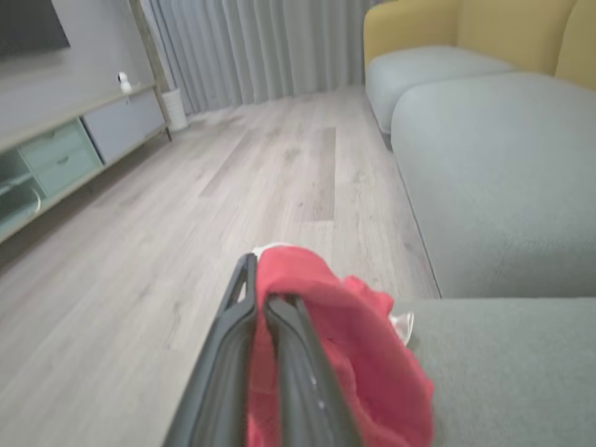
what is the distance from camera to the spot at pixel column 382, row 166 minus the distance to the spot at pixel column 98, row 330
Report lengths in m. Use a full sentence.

The spot at pixel column 382, row 166 sits deeper in the scene than the spot at pixel column 98, row 330, by 0.69m.

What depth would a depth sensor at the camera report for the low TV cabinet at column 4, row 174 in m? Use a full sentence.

In this image, the depth of the low TV cabinet at column 4, row 174 is roughly 1.39m.

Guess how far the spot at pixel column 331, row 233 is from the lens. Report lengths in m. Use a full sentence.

In camera coordinates, the spot at pixel column 331, row 233 has a depth of 1.16m.

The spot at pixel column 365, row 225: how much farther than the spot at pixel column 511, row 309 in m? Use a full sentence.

The depth of the spot at pixel column 365, row 225 minus the depth of the spot at pixel column 511, row 309 comes out to 0.82m.

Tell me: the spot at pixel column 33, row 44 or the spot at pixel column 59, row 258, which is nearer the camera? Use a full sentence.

When the spot at pixel column 33, row 44 and the spot at pixel column 59, row 258 are compared by distance to the camera, the closer is the spot at pixel column 59, row 258.

